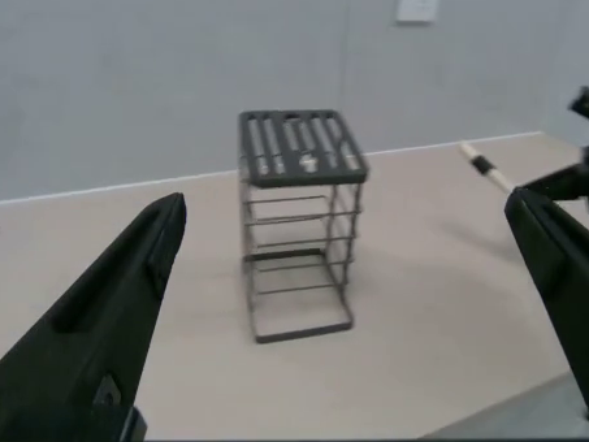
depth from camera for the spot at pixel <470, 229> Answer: Roughly 0.704 m.
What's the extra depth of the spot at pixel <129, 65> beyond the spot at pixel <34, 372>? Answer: Roughly 0.630 m.
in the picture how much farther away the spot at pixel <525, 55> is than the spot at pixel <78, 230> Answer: Roughly 0.298 m.
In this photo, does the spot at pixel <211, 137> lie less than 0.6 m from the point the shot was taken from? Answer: No.
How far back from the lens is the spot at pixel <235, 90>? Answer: Roughly 0.785 m.
